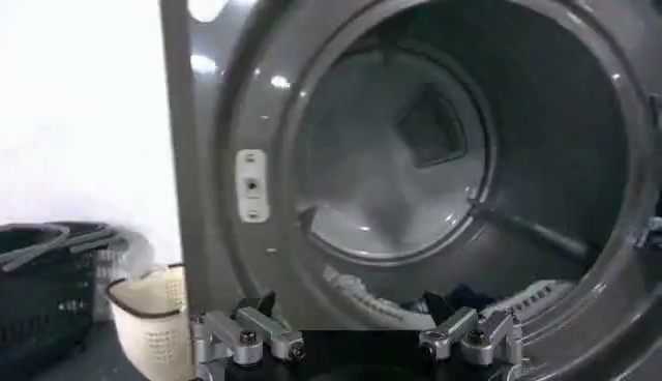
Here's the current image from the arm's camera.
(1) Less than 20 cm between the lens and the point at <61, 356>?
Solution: Yes.
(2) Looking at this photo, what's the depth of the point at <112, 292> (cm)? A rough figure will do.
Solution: 6 cm or so.
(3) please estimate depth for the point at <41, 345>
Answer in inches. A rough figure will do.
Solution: I'd say 2 in.
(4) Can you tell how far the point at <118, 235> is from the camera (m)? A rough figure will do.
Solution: It's 0.07 m away.
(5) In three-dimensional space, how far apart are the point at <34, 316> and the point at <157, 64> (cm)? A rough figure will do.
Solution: Roughly 5 cm.
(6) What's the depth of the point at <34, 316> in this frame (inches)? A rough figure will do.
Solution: 2 in or so.
